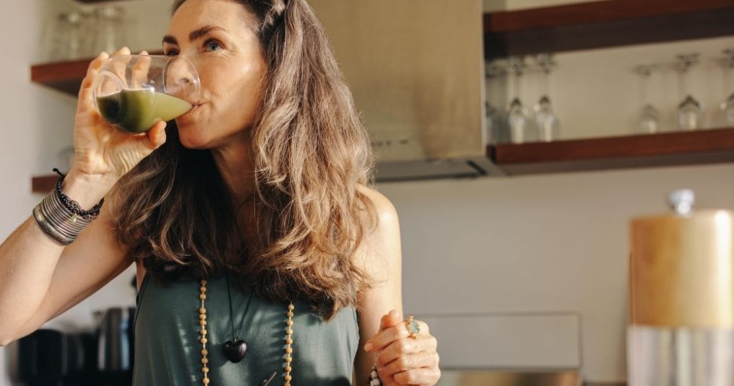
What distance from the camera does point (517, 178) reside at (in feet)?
9.04

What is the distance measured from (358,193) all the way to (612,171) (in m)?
1.46

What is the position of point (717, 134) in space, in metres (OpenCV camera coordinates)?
(0.94, -0.16, 2.28)

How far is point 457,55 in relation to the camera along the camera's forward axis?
2445 millimetres

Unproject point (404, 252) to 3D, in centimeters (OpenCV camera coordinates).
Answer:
(13, 20, 287)

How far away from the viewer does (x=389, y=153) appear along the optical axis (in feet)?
8.13

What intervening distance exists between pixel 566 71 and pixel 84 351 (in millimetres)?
1812

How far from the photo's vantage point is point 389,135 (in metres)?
2.49

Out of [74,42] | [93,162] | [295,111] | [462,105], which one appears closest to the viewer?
[93,162]

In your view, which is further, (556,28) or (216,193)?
(556,28)

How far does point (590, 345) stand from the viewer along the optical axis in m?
2.64

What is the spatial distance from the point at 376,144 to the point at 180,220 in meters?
1.21

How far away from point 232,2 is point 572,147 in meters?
1.30

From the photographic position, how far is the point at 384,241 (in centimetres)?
143

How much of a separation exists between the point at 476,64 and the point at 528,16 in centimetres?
22

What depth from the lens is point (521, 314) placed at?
8.87ft

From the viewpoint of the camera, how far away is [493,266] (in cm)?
276

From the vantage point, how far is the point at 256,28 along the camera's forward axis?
1.39 metres

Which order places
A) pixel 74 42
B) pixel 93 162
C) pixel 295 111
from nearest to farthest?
pixel 93 162
pixel 295 111
pixel 74 42

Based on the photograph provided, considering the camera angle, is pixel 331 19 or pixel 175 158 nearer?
pixel 175 158

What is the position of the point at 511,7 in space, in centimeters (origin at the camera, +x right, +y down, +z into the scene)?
(47, -61, 281)

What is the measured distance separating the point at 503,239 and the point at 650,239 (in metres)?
2.23

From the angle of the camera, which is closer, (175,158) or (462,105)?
(175,158)
